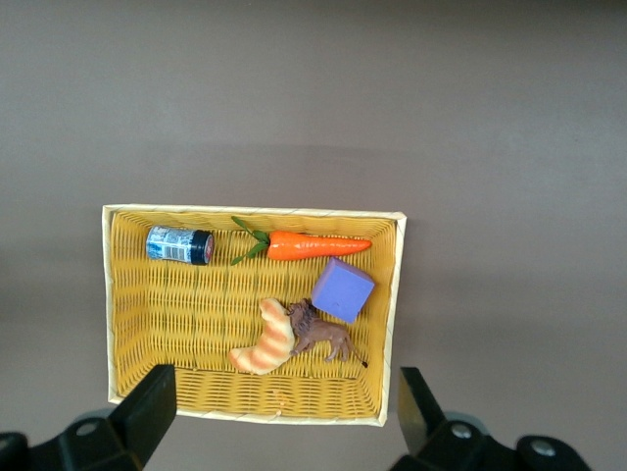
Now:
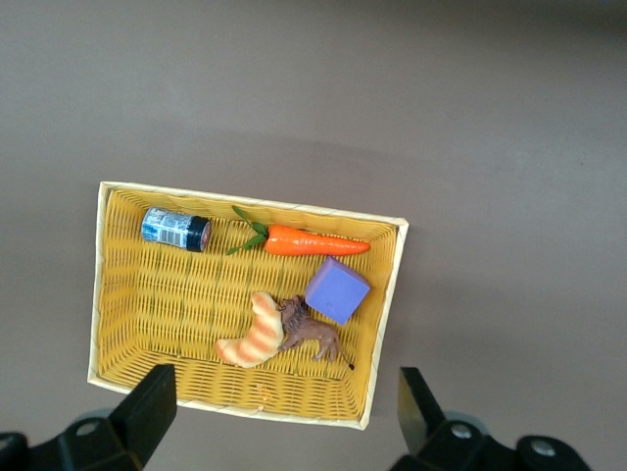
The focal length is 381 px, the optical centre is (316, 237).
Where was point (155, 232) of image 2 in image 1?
[159, 249]
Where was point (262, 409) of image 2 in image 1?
[280, 414]
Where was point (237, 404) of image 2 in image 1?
[255, 411]
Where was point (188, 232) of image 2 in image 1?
[191, 246]
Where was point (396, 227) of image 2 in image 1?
[394, 221]
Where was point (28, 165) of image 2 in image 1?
[34, 197]
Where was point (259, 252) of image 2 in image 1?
[262, 260]
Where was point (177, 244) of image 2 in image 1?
[182, 259]
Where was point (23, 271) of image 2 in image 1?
[38, 299]
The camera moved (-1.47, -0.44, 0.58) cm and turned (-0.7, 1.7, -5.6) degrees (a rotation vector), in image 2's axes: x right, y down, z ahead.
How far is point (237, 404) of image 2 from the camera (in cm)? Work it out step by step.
In image 1: (255, 411)
Lens distortion: small
Corrected for the turn = (255, 411) rotated by (0.7, -1.7, 5.6) degrees = (227, 399)
Parallax in x = 227 - 237 = -10 px
Pixels from centre = 227 - 316 = -89 px
Depth = (focal length × move right - pixels from centre × move ahead) / parallax = (381 × (-1.47) - (-89) × 0.58) / (-10) = (-560.07 - (-51.62)) / (-10) = -508.45 / (-10) = 50.8 cm
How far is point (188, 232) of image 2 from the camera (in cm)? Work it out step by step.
In image 1: (191, 246)
Lens distortion: small
Corrected for the turn = (191, 246) rotated by (0.7, -1.7, 5.6) degrees = (178, 228)
Parallax in x = 178 - 188 = -10 px
Pixels from centre = 178 - 316 = -138 px
Depth = (focal length × move right - pixels from centre × move ahead) / parallax = (381 × (-1.47) - (-138) × 0.58) / (-10) = (-560.07 - (-80.04)) / (-10) = -480.03 / (-10) = 48.0 cm
